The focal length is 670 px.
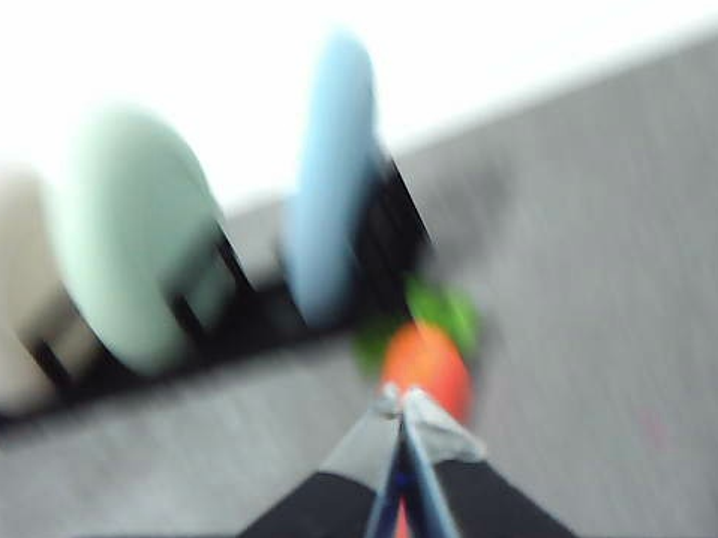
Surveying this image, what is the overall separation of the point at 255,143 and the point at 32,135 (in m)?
0.29

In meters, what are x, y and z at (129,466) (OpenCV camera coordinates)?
(-0.159, 0.138, 0.481)

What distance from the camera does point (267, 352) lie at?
501 millimetres

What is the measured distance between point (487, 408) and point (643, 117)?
0.35 meters

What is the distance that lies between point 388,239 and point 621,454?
229 mm

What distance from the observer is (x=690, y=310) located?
35.5 cm

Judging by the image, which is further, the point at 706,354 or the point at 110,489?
the point at 110,489

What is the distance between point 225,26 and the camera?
0.77m

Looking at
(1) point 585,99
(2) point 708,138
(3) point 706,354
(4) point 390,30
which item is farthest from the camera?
(4) point 390,30

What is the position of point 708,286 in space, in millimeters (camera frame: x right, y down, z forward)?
(193, 10, 363)

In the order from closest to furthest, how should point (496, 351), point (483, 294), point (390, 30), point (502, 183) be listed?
point (496, 351) → point (483, 294) → point (502, 183) → point (390, 30)

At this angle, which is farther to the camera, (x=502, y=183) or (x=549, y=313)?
(x=502, y=183)

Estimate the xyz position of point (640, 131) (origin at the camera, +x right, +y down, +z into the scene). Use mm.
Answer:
(239, -117, 564)

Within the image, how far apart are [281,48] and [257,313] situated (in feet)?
1.14

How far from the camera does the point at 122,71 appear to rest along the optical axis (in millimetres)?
827

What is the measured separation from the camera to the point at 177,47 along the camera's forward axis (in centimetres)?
79.7

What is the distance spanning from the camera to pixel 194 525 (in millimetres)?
396

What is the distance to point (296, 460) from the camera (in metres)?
0.40

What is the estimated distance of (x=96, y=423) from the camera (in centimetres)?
56.1

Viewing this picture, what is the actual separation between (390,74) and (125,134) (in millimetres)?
390

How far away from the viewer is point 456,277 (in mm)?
500

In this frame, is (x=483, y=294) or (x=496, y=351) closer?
(x=496, y=351)

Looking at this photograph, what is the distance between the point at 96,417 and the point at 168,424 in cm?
9.7
